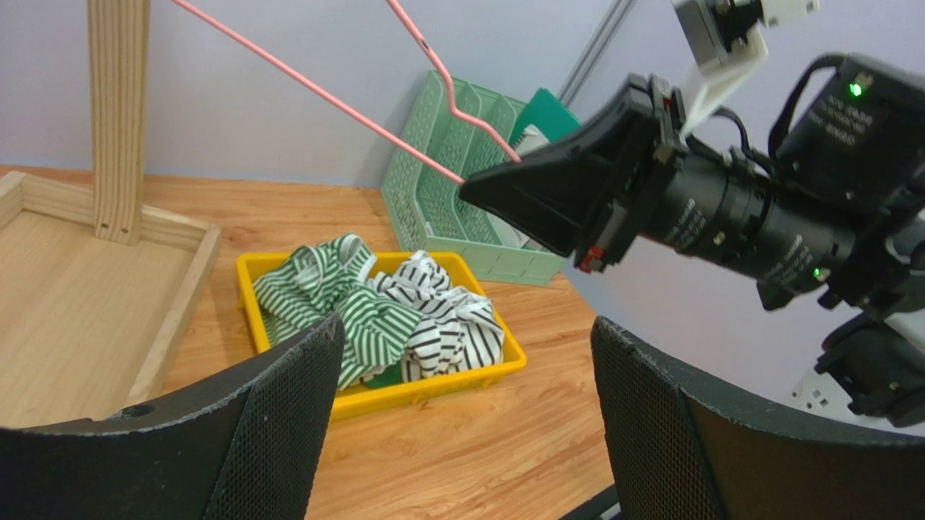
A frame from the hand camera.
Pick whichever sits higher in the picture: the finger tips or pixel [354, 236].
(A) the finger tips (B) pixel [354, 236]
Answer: B
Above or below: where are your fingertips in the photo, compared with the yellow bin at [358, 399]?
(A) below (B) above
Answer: B
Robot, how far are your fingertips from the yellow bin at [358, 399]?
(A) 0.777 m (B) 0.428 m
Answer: B
